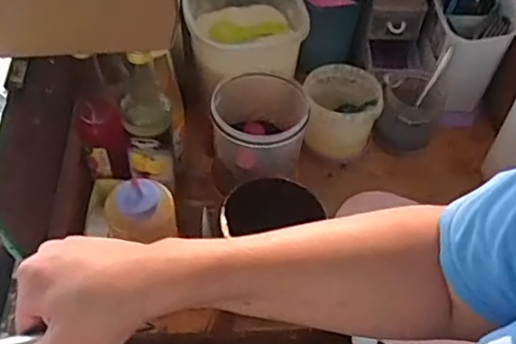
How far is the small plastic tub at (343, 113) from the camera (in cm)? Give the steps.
Edge pixels: (343, 64), (343, 163)
True size ≈ 14.6 cm
Size in the image = 163 - 64 = 99 px
Focal length ≈ 580 px
Depth = focal length · true size / size in the image = 580 · 14.6 / 99 = 85.5 cm
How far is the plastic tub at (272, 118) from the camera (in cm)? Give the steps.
Edge pixels: (259, 73), (259, 178)
True size ≈ 13.8 cm
Size in the image = 178 - 73 = 105 px
Depth = focal length · true size / size in the image = 580 · 13.8 / 105 = 76.2 cm
